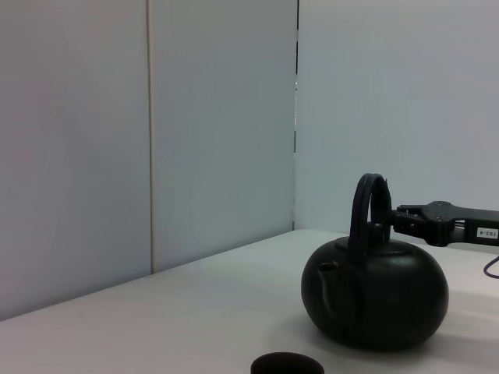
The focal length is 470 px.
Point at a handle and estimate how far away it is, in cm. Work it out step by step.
Position in the image: (373, 190)
Opposite edges: (368, 245), (376, 173)
Apparent size = sqrt((376 - 368)^2 + (245 - 173)^2) = 72 px
Actual size: about 7.2 cm
Depth = focal length * actual size / apparent size = 470 * 7.2 / 72 = 47.0 cm
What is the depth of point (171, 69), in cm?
67.6
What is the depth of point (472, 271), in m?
0.687
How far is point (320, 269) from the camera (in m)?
0.416
